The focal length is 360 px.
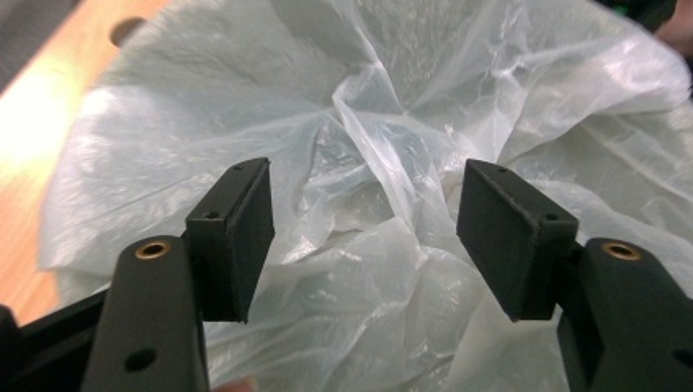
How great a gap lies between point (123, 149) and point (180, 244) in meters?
0.08

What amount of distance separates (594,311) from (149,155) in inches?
5.70

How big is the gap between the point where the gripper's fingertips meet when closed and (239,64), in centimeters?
9.4

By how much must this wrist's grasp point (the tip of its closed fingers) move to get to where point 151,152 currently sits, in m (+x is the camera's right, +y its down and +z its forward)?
(-0.081, -0.012, 0.029)

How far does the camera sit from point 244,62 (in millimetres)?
162

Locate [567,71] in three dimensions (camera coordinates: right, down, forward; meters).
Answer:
(0.087, -0.049, 0.138)

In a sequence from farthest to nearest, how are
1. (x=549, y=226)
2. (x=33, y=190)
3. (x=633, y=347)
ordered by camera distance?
(x=33, y=190)
(x=549, y=226)
(x=633, y=347)

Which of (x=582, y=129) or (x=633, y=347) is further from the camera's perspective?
(x=582, y=129)

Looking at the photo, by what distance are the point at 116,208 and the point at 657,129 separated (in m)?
0.19

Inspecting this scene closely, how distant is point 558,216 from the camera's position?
0.248 feet

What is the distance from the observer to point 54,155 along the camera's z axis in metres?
0.35

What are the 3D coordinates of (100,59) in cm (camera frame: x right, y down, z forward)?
(-27.8, -15.5, 39.8)

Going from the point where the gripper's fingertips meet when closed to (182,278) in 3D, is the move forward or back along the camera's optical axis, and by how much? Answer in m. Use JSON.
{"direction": "back", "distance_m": 0.043}

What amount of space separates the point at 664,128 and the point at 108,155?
0.20 m

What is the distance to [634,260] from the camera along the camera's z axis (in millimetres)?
68

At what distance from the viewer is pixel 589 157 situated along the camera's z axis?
13.9 cm

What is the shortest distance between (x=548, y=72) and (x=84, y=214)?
17.7 cm

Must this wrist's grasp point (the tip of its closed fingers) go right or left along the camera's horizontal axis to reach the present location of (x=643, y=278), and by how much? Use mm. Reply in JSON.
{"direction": "right", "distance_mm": 49}

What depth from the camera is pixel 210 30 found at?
152mm

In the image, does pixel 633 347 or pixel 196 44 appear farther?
pixel 196 44

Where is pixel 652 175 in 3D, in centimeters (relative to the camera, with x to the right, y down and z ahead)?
(10.8, -0.7, 12.4)

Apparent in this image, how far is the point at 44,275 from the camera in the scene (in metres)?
0.30

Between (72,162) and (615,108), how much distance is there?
0.19 meters

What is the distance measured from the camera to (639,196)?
12.1cm

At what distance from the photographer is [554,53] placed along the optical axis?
5.49 inches

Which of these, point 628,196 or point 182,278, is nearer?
point 182,278

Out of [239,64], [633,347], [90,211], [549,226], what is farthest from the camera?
[239,64]
